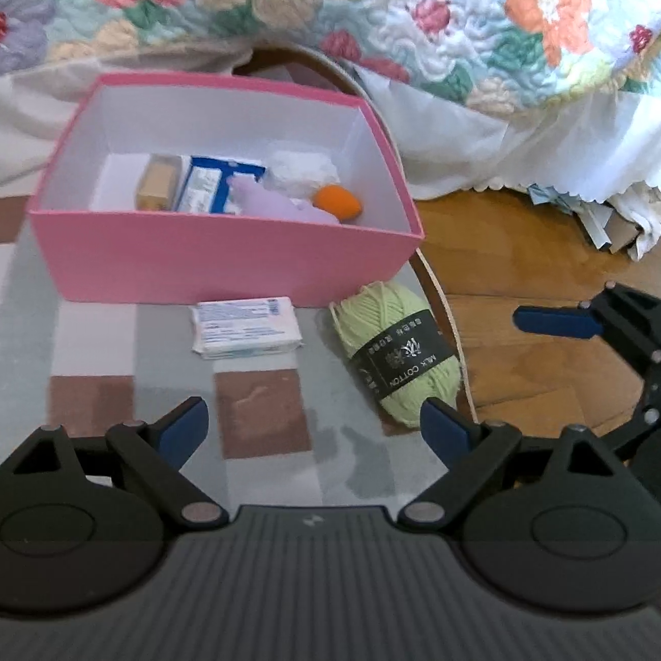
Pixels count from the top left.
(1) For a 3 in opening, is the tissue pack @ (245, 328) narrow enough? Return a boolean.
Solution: true
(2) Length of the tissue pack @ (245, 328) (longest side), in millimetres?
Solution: 83 mm
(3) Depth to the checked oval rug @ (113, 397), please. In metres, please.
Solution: 0.250 m
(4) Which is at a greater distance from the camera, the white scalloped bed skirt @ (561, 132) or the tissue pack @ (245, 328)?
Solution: the white scalloped bed skirt
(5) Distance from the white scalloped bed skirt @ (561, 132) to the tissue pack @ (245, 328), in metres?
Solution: 0.570 m
